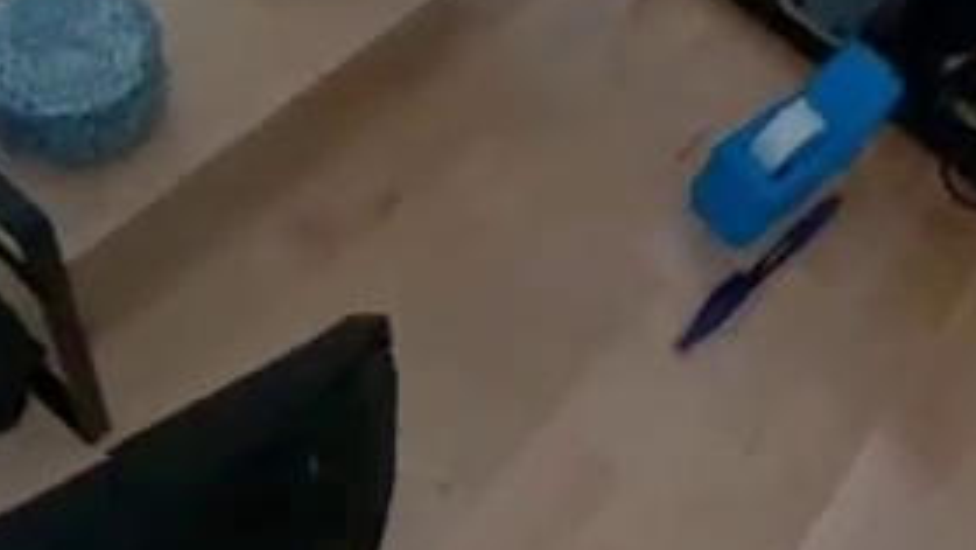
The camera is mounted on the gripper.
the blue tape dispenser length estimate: 13 centimetres
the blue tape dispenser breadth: 5 centimetres
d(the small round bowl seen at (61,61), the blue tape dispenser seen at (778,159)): 35 centimetres
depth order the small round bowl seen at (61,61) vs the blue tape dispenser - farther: The blue tape dispenser
